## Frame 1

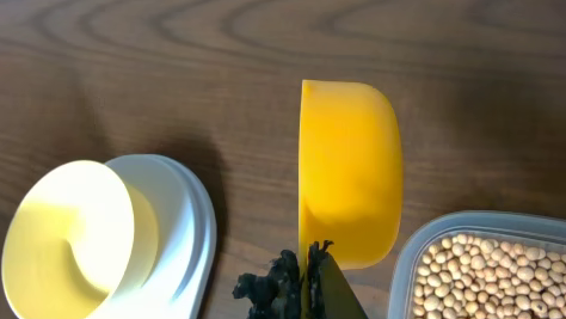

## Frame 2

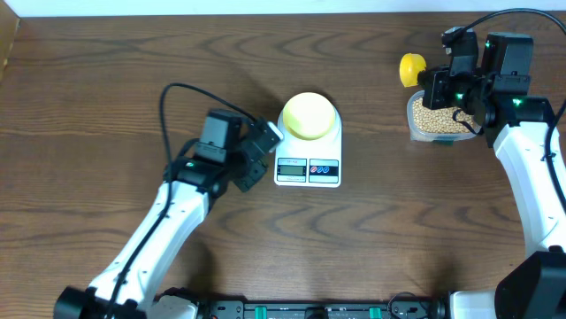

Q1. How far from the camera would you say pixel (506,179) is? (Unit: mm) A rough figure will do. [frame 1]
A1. 276 millimetres

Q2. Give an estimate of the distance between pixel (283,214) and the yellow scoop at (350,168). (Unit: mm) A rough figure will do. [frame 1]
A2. 217 millimetres

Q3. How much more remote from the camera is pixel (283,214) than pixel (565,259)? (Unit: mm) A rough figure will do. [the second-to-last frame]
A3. 113 millimetres

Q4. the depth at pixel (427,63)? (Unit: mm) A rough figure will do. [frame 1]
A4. 321 millimetres

